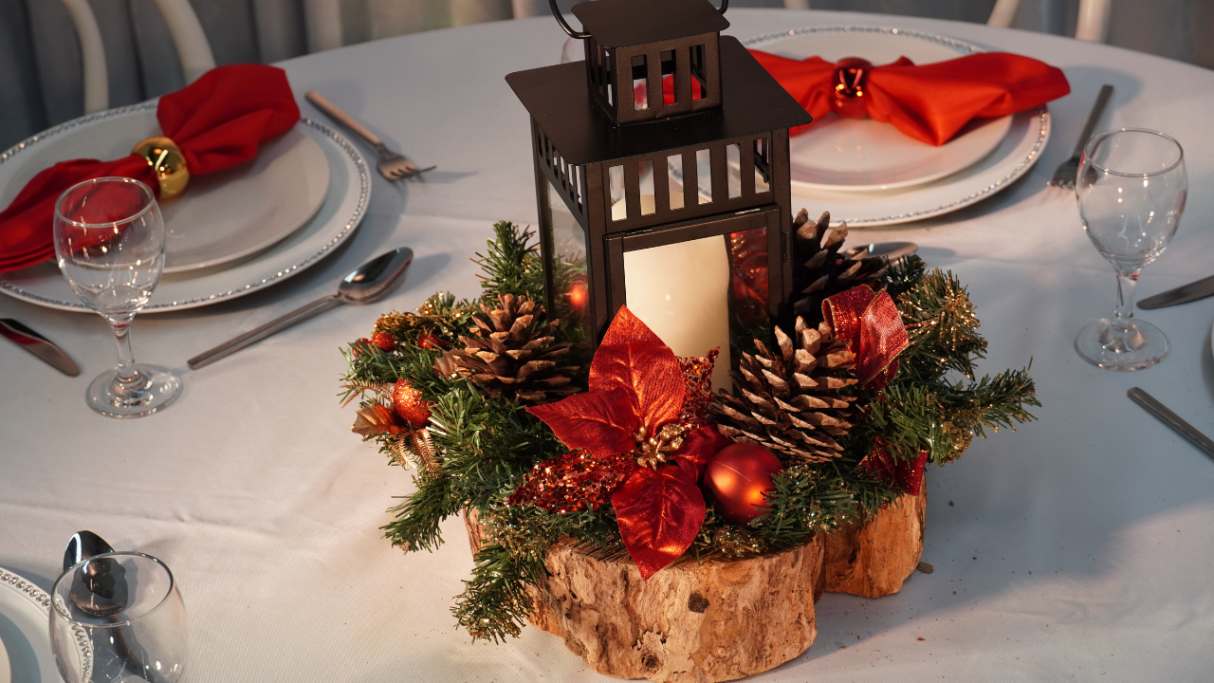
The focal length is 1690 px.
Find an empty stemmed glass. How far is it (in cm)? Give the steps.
Location: (1128, 233)
Edge pixels: (1121, 367), (1135, 129)
Size in pixels = √((1135 - 1121)² + (367 - 129)²) = 238 px
Real size ≈ 16.8 cm
Depth = focal length · real size / size in pixels = 1690 · 16.8 / 238 = 119.3 cm
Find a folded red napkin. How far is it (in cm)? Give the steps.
Location: (918, 89)
Edge pixels: (750, 52), (1069, 91)
Size in pixels = √((1069 - 750)² + (91 - 52)²) = 321 px
Real size ≈ 26.8 cm
Depth = focal length · real size / size in pixels = 1690 · 26.8 / 321 = 141.1 cm
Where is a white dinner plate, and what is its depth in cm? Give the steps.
Location: (939, 189)
Edge pixels: (744, 43), (1023, 174)
Size in pixels = √((1023 - 744)² + (174 - 43)²) = 308 px
Real size ≈ 24.9 cm
Depth = focal length · real size / size in pixels = 1690 · 24.9 / 308 = 136.6 cm
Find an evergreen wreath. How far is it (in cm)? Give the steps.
Location: (521, 440)
Edge pixels: (356, 431), (1036, 401)
Size in pixels = √((1036 - 356)² + (431 - 401)²) = 681 px
Real size ≈ 42.2 cm
Depth = focal length · real size / size in pixels = 1690 · 42.2 / 681 = 104.7 cm
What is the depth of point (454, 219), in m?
1.403
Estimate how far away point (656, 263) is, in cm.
102.4
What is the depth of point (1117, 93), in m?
1.495
